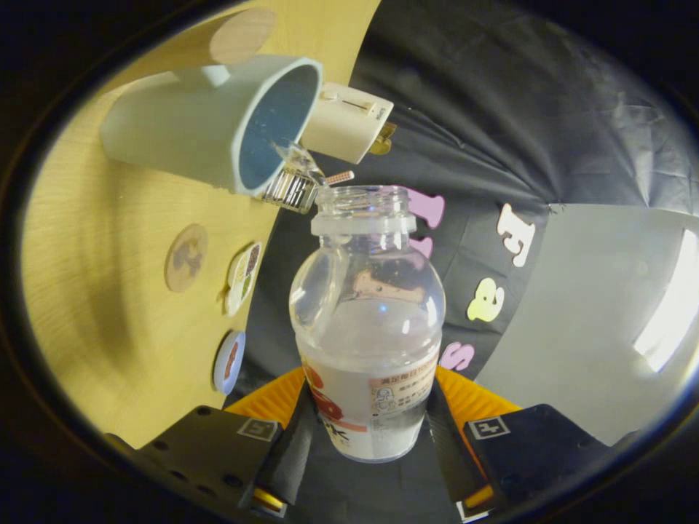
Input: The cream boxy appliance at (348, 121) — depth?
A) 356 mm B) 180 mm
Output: A
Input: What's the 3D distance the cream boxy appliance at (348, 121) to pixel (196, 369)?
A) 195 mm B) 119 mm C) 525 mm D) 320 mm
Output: C
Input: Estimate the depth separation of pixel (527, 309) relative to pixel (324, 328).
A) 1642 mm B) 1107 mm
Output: B
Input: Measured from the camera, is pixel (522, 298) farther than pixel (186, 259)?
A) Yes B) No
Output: A
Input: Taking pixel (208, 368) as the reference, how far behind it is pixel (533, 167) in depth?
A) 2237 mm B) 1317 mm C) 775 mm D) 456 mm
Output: D
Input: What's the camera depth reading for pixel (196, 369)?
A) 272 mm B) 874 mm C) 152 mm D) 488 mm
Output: A
